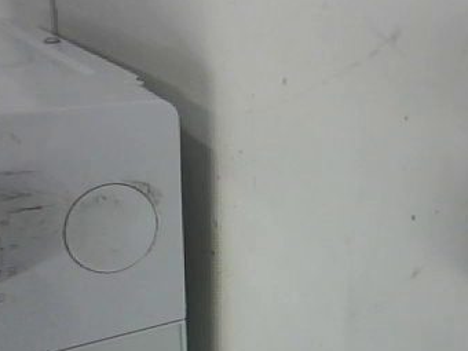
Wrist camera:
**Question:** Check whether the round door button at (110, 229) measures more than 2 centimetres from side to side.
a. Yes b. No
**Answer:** a. Yes

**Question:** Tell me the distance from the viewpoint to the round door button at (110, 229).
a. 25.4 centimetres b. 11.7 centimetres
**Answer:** a. 25.4 centimetres

